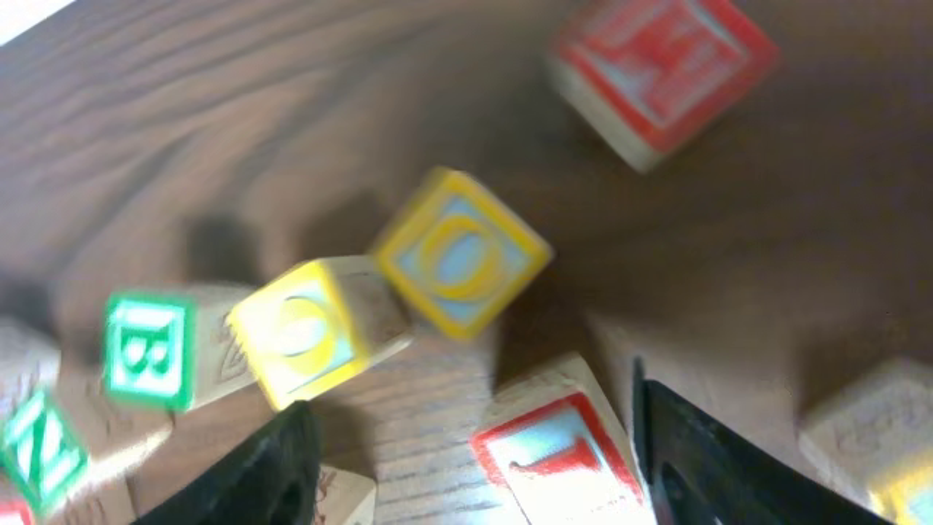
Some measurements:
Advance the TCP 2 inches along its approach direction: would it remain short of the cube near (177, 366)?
Nope.

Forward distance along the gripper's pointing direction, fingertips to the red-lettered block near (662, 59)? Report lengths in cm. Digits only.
3.1

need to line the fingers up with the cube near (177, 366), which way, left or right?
left

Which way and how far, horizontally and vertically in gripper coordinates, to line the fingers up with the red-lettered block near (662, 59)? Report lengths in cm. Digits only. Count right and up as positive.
(4.0, 6.9)

